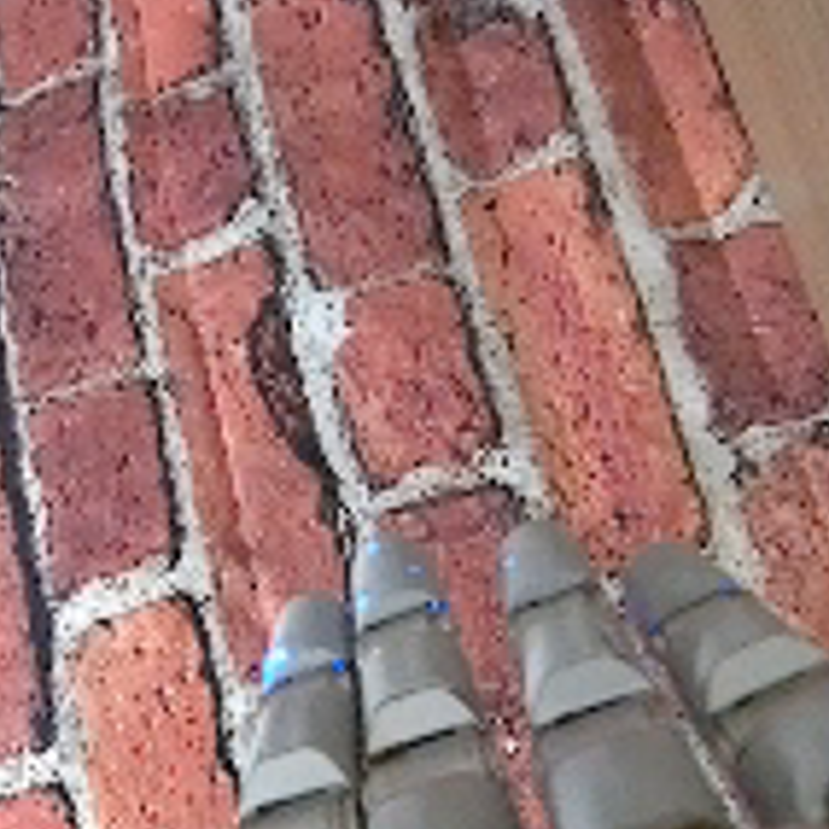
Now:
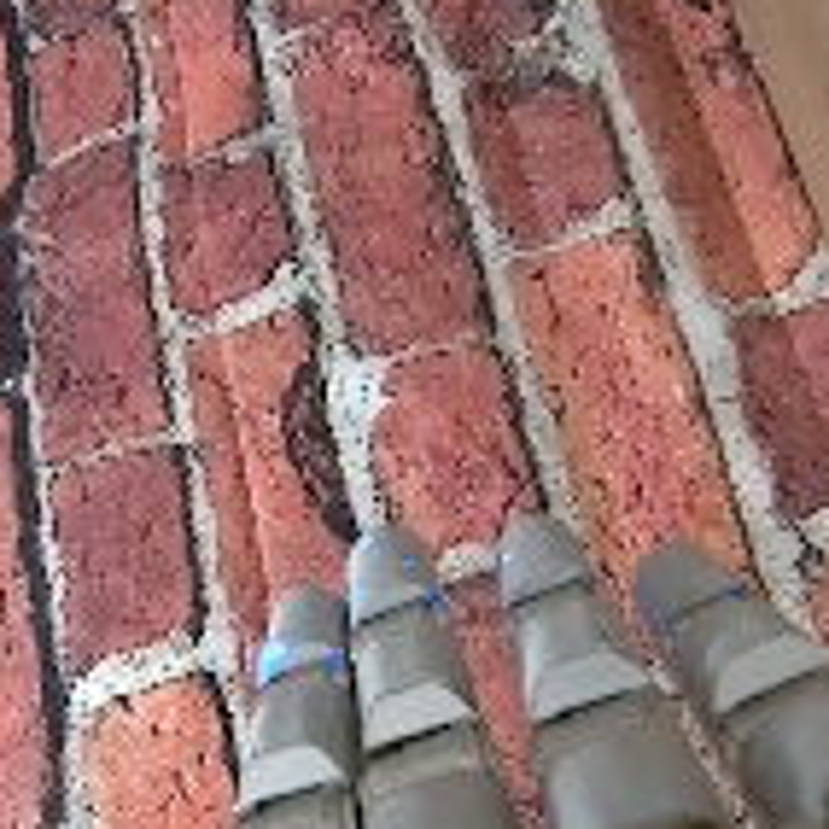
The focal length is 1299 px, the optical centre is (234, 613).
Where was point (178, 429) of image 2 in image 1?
[149, 363]
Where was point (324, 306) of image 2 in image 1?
[285, 240]
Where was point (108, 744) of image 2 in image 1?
[92, 664]
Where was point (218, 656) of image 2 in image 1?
[195, 578]
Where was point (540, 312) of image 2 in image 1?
[491, 241]
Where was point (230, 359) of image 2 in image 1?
[197, 293]
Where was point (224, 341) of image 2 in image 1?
[191, 276]
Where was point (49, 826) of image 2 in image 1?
[40, 742]
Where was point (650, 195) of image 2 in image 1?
[594, 126]
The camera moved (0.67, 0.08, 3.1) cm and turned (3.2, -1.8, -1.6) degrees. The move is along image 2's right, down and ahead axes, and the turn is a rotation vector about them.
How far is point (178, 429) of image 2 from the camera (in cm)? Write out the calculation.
Match in image 1: (149, 363)
Lens distortion: small, but non-square pixels can throw off triangulation
Estimated depth: about 54.7 cm
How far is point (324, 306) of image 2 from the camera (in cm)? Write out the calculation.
Match in image 1: (285, 240)
Lens distortion: small, but non-square pixels can throw off triangulation
Estimated depth: about 55.6 cm
